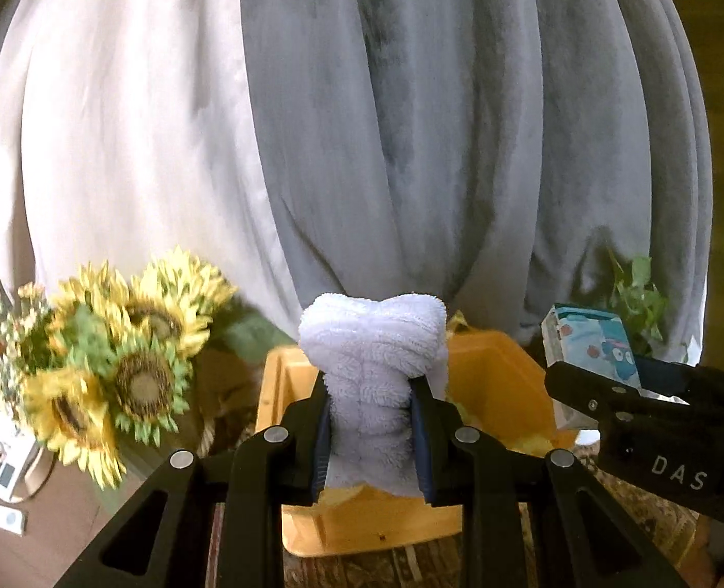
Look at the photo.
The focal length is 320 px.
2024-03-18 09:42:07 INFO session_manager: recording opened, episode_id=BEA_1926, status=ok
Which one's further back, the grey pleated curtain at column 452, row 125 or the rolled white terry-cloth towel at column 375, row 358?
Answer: grey pleated curtain
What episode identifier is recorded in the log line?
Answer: BEA_1926
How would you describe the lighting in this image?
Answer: The scene is fairly brightly lit, with the curtain at the upper left appearing especially pale.
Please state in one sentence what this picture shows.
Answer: A black gripper holds a rolled white towel in front of a yellow-orange plastic bin, with sunflowers to the left and curtains behind.
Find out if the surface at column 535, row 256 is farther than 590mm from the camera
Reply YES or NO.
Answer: NO.
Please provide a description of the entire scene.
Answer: Two black gripper fingers grasp a fluffy white towel before a yellow-orange bin resting on a patterned surface. A bouquet of sunflowers stands on the left, while a light-blue printed pack and some green leaves appear on the right. Cream and grey curtains fill the background.
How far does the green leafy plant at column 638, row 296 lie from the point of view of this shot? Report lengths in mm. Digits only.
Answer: 277
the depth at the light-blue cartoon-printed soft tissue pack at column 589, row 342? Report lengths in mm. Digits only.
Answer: 137
